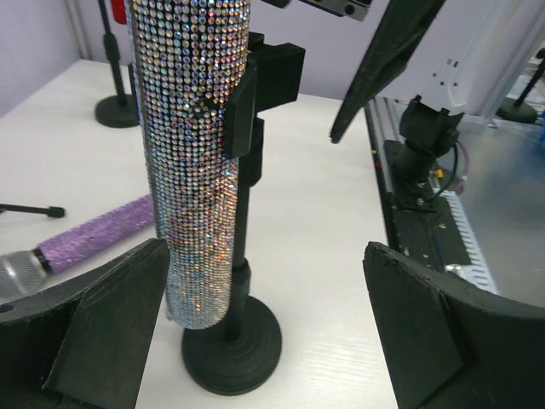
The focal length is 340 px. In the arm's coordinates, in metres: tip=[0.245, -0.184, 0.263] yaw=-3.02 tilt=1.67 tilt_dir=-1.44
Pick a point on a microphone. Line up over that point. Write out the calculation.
Microphone: pixel (25, 270)
Where the gripper would land: (251, 408)
Offset right in the picture ~ -0.250 m
Offset up in the picture ~ 0.115 m
Picture right, in the arm's axes = (cos(yaw), sin(yaw)) = (cos(-3.02), sin(-3.02)) = (-0.993, -0.121)
Picture up, in the arm's axes = (-sin(yaw), cos(yaw)) = (0.121, -0.993)
Move = offset right * picture right + offset up * picture up = -0.250 * (-0.993, -0.121) + 0.115 * (0.121, -0.993) = (0.262, -0.084) m
Target = tip + move = (0.245, -0.184) + (0.262, -0.084) = (0.507, -0.268) m
Distance to move = sqrt(0.262**2 + (-0.084)**2) = 0.275 m
Lined up before the move (within 0.02 m)? 0.275 >= 0.02, so no
